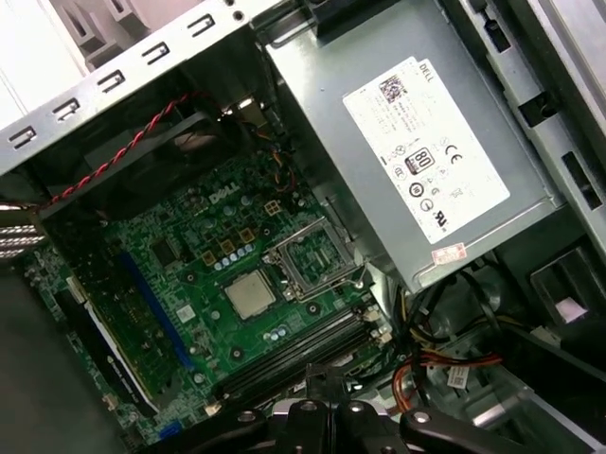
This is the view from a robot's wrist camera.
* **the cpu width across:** 0.033 metres
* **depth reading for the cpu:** 0.310 metres
